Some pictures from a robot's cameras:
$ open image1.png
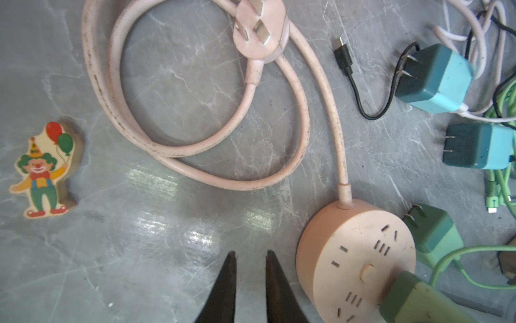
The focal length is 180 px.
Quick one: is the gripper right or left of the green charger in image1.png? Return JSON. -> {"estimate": "left"}
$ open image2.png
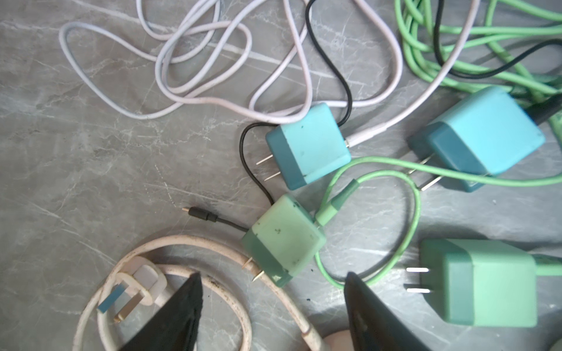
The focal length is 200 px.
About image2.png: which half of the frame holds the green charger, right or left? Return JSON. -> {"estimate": "right"}
